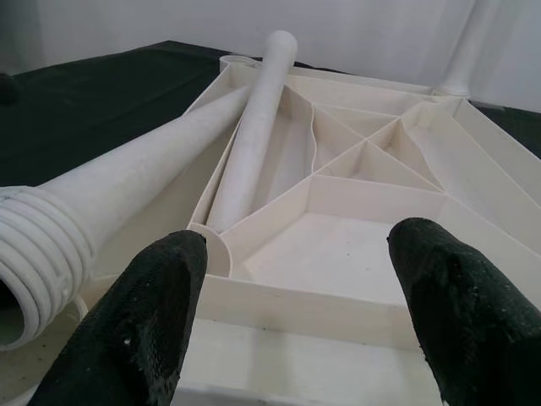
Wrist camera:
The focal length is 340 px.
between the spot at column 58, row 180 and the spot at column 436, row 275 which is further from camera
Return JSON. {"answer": "spot at column 58, row 180"}
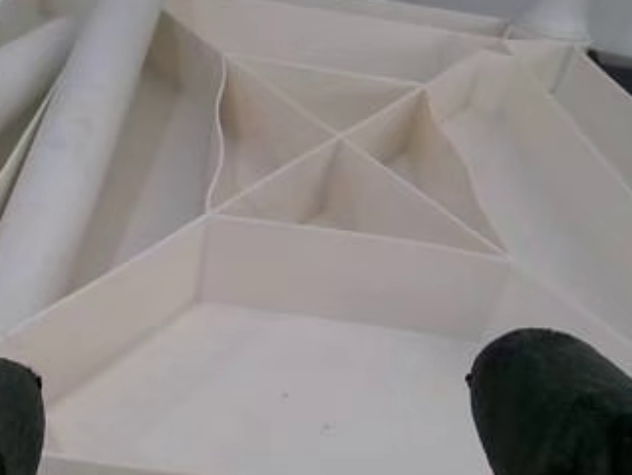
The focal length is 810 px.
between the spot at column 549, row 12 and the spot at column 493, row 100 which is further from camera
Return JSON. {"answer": "spot at column 549, row 12"}
